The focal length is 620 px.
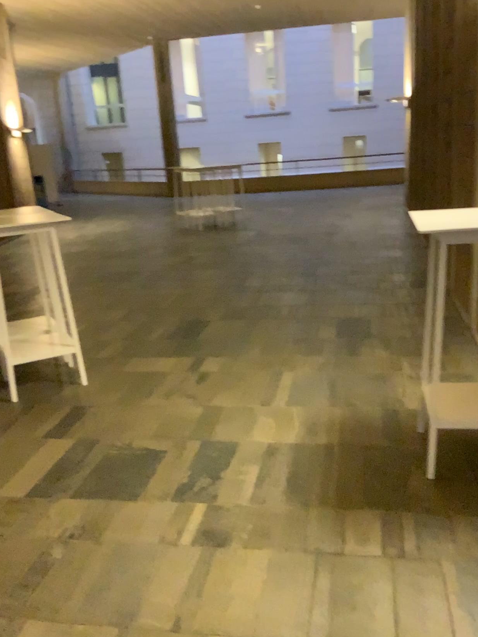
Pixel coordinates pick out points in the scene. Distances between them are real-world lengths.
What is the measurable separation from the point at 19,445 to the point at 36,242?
4.50ft

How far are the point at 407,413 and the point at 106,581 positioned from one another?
1975mm

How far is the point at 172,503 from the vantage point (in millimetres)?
2854

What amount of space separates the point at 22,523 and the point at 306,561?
4.23 feet

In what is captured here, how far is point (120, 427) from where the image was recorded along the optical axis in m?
3.67

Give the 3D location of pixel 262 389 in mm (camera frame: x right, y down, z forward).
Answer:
(156, 469, 4060)

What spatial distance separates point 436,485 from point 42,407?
98.5 inches

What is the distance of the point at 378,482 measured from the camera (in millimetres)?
2882

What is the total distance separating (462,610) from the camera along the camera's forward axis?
6.83 feet

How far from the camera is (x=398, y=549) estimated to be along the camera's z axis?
242 cm

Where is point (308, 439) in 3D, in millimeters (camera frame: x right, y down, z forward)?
(382, 657, 3364)

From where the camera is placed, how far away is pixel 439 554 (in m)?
2.36

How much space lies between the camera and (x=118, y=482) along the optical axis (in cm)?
306

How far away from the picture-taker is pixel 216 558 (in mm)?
2446

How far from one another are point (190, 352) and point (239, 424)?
1.38 m

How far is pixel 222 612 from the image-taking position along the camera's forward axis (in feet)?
7.08

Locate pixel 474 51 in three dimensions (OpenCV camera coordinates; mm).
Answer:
(1676, -1905, 4377)

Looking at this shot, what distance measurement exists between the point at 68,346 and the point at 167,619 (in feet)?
8.36
